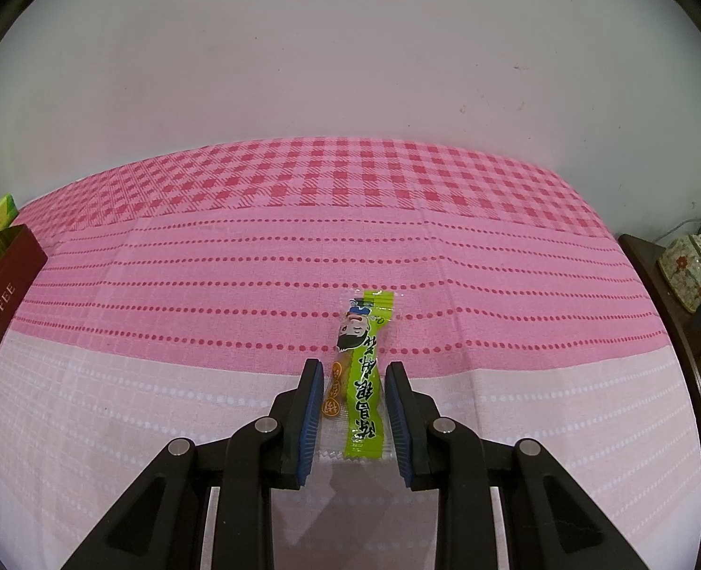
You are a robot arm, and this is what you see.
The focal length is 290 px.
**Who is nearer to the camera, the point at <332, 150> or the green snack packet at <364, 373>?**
green snack packet at <364, 373>

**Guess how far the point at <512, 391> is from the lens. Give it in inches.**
4.7

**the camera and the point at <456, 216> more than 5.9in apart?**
yes

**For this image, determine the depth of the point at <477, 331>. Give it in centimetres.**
14.4

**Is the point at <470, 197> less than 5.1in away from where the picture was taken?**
no

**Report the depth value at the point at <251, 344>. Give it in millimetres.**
137

